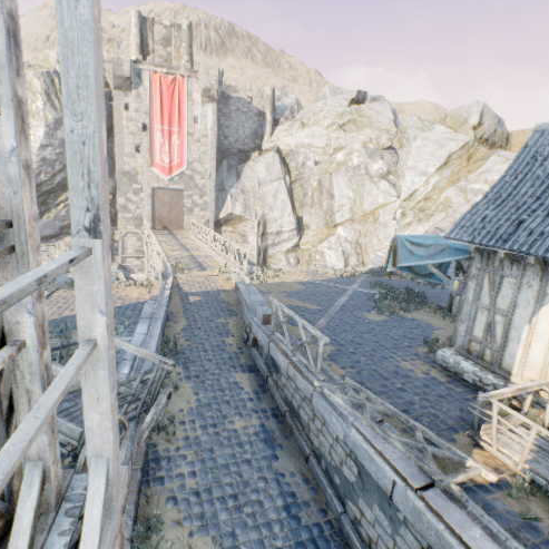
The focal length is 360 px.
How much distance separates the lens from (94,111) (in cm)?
275

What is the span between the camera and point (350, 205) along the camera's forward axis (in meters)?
32.5

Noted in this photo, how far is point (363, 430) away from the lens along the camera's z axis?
22.0 ft

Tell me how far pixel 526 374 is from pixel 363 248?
76.5 feet

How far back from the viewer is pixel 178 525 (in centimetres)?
675

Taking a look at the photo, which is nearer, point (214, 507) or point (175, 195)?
point (214, 507)

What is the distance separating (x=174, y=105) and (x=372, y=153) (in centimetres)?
1839

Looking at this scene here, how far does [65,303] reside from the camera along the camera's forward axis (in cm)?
1246

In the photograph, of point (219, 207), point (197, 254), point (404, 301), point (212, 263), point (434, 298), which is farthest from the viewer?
point (219, 207)

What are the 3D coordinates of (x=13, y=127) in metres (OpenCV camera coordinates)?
(-2.01, -1.13, 2.65)

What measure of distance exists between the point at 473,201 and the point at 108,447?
29.5 m

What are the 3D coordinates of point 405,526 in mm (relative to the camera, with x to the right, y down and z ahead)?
(2054, 3971, 5677)

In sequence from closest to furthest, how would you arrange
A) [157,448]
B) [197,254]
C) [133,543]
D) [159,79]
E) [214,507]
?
[133,543] → [214,507] → [157,448] → [197,254] → [159,79]

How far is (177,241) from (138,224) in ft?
24.3

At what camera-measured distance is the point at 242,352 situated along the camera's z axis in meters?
12.3

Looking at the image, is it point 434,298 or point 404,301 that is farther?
point 434,298

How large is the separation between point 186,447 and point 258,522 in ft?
7.88

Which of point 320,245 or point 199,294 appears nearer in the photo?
point 199,294

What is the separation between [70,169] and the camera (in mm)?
2805

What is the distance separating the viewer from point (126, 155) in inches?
1227

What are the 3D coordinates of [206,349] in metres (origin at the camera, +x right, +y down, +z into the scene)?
(-2.38, 2.58, 12.16)

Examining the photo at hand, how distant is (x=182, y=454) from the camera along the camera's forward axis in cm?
818

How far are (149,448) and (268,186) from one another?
31.0 meters
